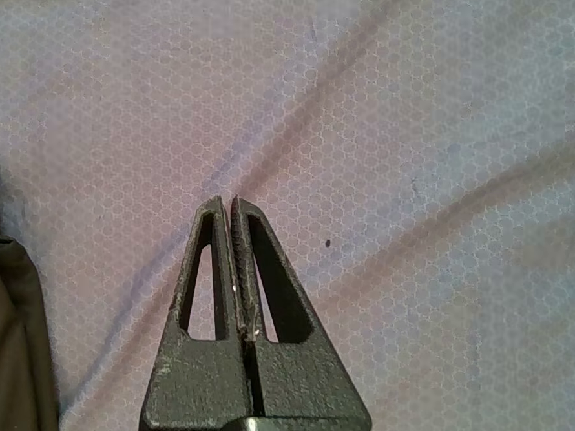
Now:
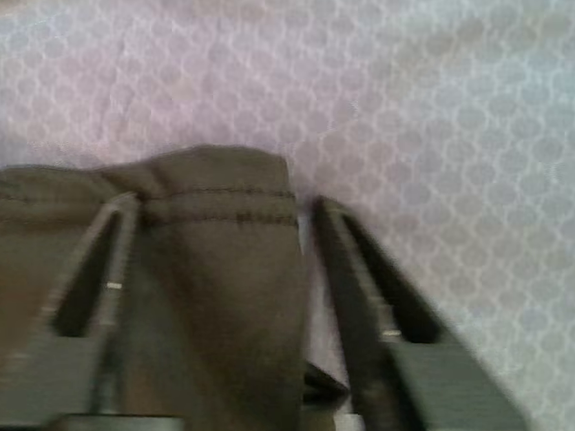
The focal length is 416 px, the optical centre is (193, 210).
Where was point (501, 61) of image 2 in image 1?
[59, 96]
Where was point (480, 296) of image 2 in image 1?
[80, 190]
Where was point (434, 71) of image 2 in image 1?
[36, 106]
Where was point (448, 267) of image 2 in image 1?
[65, 182]
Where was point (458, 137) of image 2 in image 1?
[53, 129]
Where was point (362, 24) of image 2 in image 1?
[6, 96]
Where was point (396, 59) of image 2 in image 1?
[22, 106]
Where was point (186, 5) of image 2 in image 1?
out of view
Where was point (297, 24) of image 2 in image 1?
out of view
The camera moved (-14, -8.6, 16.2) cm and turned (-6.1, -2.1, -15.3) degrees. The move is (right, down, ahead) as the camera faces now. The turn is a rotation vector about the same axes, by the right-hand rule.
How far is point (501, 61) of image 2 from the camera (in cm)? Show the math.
Match in image 1: (59, 96)
Lens distortion: too large to triangulate
Estimated depth ≈ 11.3 cm
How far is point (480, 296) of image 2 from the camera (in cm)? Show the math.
Match in image 1: (80, 190)
Lens distortion: small
With the camera's turn undone = (80, 190) rotated by (6.1, 2.1, 15.3) degrees = (110, 119)
Disparity in x = 110 - 480 = -370 px
Pixels from centre = 110 - 193 = -83 px
Depth = (focal length * move right - pixels from centre * move ahead) / disparity = (416 * (-14) - (-83) * 16.2) / (-370) = (-5824 - (-1344.6)) / (-370) = -4479.4 / (-370) = 12.1 cm
